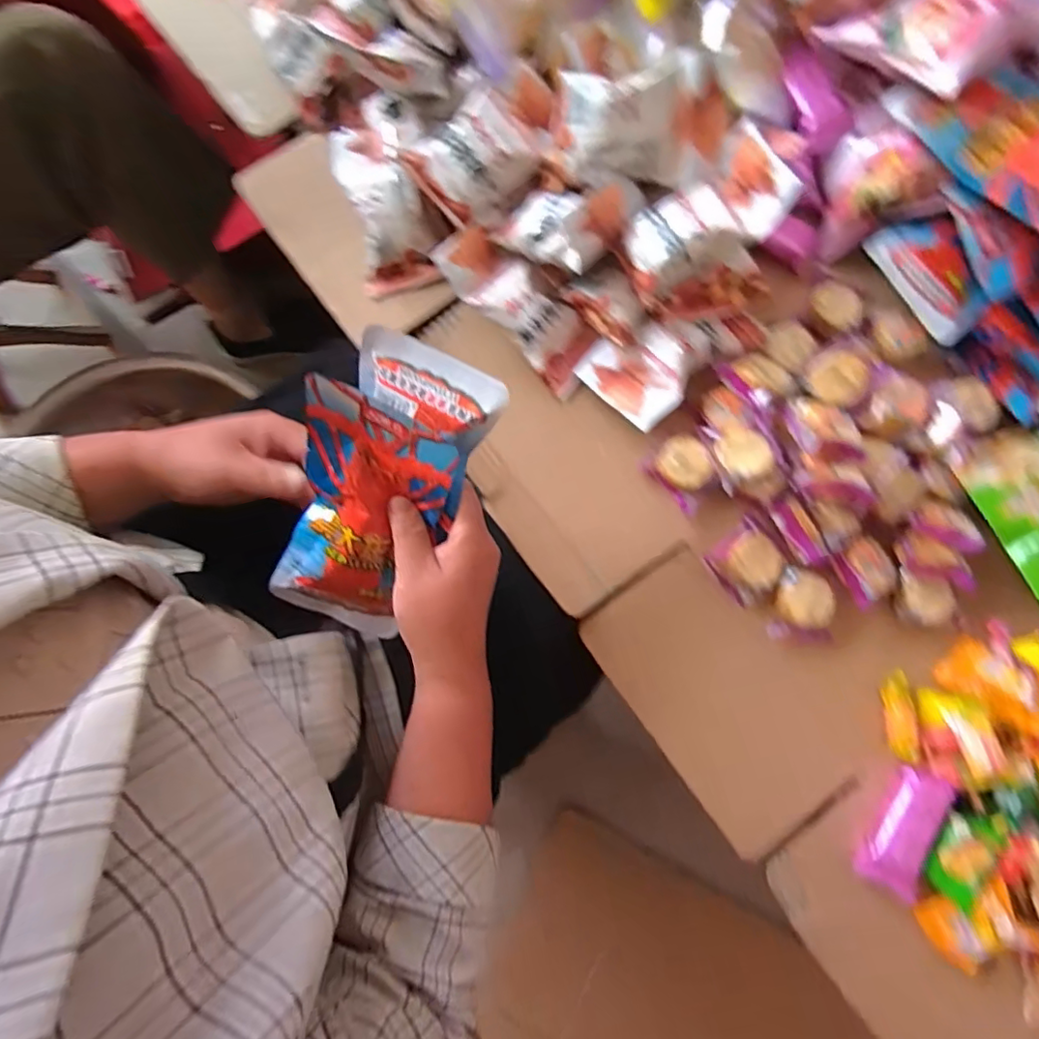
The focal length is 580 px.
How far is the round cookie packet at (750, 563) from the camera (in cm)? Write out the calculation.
Opposite edges: (715, 543), (769, 604)
Real size ~ 6.4 cm
Size in the image = sqrt((769 - 715)**2 + (604 - 543)**2) = 81 px
Depth = focal length * real size / size in the image = 580 * 6.4 / 81 = 45.8 cm
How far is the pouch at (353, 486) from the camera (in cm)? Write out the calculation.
Opposite edges: (420, 341), (302, 609)
Real size ~ 19.3 cm
Size in the image = sqrt((420 - 302)**2 + (609 - 341)**2) = 293 px
Depth = focal length * real size / size in the image = 580 * 19.3 / 293 = 38.2 cm
